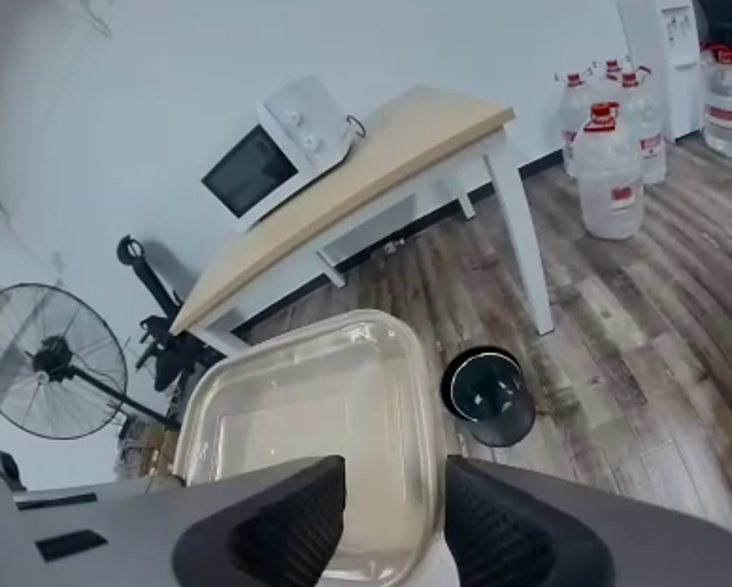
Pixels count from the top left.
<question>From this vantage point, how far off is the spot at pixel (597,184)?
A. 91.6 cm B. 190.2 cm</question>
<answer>A. 91.6 cm</answer>
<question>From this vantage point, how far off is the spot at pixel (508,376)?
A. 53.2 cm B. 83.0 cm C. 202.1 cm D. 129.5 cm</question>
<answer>B. 83.0 cm</answer>
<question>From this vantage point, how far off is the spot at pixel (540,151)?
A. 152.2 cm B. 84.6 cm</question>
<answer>A. 152.2 cm</answer>
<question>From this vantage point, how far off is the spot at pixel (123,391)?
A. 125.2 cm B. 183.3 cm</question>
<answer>A. 125.2 cm</answer>
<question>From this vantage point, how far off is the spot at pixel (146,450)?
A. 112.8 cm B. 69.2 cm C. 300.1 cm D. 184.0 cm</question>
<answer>D. 184.0 cm</answer>
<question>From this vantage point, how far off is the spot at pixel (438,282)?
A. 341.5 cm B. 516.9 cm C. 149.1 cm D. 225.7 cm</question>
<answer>C. 149.1 cm</answer>
